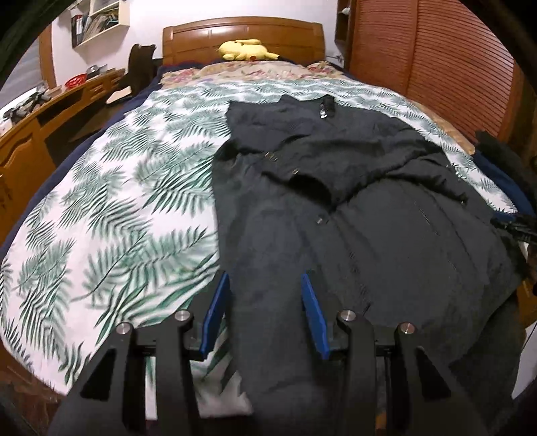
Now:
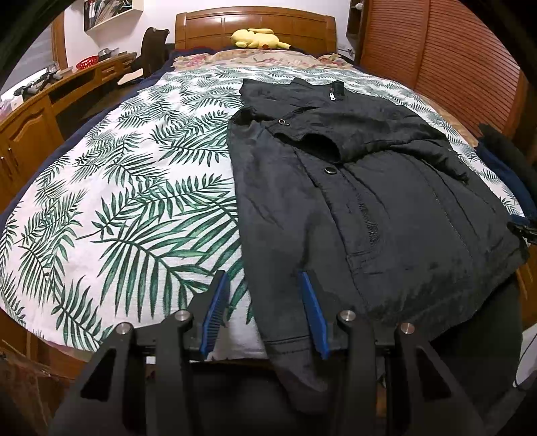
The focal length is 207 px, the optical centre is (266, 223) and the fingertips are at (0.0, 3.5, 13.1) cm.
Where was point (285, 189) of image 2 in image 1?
[272, 251]
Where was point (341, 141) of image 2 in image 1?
[332, 181]
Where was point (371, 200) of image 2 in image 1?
[364, 256]
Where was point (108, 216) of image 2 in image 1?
[96, 279]
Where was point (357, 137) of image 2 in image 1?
[349, 172]
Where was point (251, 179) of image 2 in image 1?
[237, 237]
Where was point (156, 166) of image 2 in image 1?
[140, 215]
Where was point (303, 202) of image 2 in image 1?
[291, 269]
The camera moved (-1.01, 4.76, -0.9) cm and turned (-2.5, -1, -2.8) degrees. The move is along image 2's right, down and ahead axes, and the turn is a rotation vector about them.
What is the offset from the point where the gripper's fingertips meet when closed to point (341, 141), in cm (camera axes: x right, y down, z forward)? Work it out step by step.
Match in image 1: (332, 181)
Lens distortion: too large to triangulate
Depth by eye ≈ 22.9 cm
Right of the camera ≈ 9.3 cm
Down from the camera ≈ -10.1 cm
Offset = (right, down, depth) − fingertips = (9.3, -10.1, 22.9) − (0.0, 3.5, 13.1) = (9.3, -13.6, 9.8) cm
Between the fingers? no
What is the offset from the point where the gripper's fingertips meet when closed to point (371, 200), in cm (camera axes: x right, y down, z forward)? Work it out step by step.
Match in image 1: (364, 256)
Lens distortion: too large to triangulate
Depth by eye ≈ 17.7 cm
Right of the camera ≈ 9.9 cm
Down from the camera ≈ -2.2 cm
Offset = (right, down, depth) − fingertips = (9.9, -2.2, 17.7) − (0.0, 3.5, 13.1) = (9.9, -5.7, 4.6) cm
Between the fingers? no
